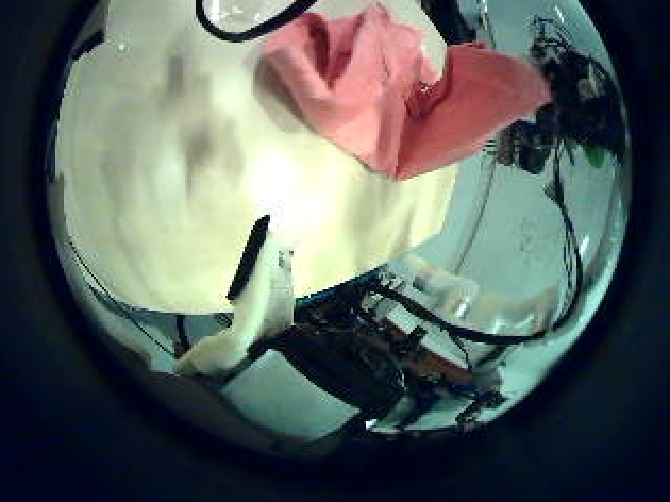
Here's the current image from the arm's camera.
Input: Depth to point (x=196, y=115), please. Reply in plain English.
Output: Around 8.4 cm.
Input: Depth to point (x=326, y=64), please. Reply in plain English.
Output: Around 9.6 cm.
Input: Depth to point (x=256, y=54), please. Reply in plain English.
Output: Around 6.4 cm.
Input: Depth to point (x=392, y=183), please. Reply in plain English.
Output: Around 30.9 cm.
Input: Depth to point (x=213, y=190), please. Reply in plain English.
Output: Around 14.3 cm.
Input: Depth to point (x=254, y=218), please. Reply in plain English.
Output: Around 18.9 cm.
